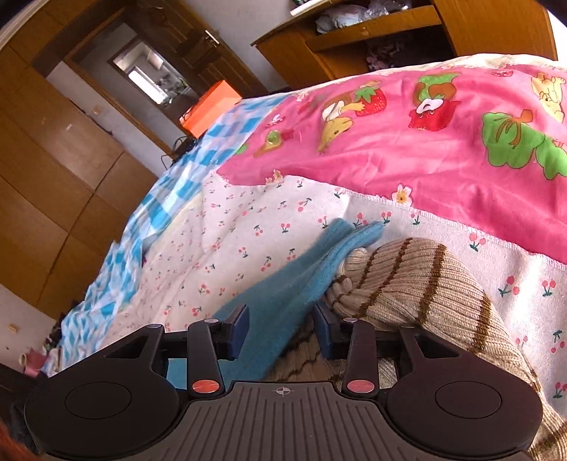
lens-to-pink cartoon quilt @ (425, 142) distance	213 millimeters
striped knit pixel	(418, 280)
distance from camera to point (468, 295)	100 millimeters
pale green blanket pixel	Pale green blanket not visible
